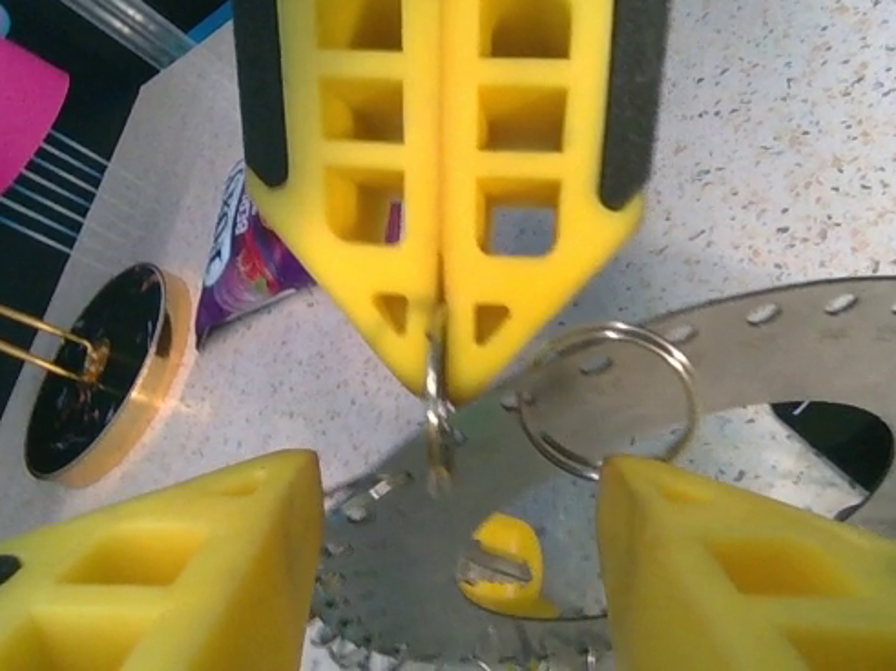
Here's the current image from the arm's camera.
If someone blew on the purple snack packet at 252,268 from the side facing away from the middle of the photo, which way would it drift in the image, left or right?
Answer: Right
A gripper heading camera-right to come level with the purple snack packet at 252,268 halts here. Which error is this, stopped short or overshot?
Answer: Overshot
